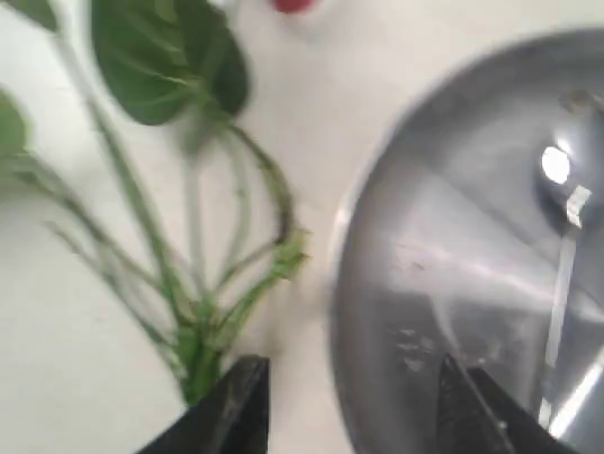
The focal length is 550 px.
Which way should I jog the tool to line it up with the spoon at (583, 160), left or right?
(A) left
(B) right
B

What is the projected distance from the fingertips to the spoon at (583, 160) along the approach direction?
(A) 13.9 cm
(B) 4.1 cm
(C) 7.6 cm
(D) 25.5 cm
A

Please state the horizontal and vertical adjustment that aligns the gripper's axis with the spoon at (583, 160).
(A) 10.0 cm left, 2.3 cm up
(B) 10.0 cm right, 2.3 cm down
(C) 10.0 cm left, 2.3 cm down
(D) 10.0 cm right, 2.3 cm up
D

